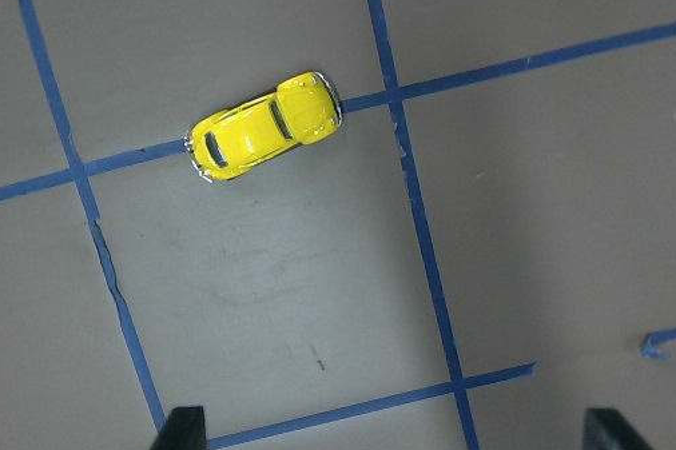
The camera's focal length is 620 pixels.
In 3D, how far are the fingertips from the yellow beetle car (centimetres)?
27.4

